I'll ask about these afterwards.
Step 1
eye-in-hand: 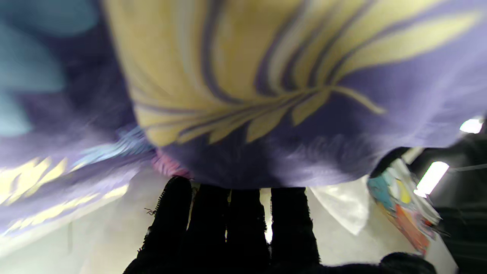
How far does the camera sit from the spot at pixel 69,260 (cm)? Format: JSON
{"result_cm": 48.9}
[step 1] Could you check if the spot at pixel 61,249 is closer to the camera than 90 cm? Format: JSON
{"result": true}
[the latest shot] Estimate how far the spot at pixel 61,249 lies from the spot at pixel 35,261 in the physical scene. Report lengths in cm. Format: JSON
{"result_cm": 4.9}
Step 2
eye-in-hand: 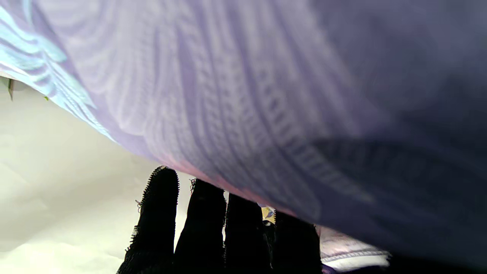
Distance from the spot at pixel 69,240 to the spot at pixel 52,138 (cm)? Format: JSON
{"result_cm": 27.4}
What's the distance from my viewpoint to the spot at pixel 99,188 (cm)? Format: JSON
{"result_cm": 57.7}
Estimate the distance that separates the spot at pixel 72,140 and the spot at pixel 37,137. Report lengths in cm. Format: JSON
{"result_cm": 7.5}
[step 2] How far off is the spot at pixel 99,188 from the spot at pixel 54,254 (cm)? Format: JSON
{"result_cm": 18.9}
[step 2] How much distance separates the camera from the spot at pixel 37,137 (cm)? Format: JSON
{"result_cm": 53.3}
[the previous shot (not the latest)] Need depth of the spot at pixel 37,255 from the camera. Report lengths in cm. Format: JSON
{"result_cm": 46.1}
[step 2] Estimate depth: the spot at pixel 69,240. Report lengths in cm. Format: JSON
{"result_cm": 53.9}
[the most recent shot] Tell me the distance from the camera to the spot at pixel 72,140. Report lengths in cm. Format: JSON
{"result_cm": 56.6}
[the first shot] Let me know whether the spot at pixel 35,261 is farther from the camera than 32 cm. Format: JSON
{"result": true}
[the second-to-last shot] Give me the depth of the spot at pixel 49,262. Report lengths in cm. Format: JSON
{"result_cm": 46.8}
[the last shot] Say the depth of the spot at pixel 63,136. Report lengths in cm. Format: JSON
{"result_cm": 55.7}
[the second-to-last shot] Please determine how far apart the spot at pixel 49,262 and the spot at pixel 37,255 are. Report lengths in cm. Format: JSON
{"result_cm": 3.1}
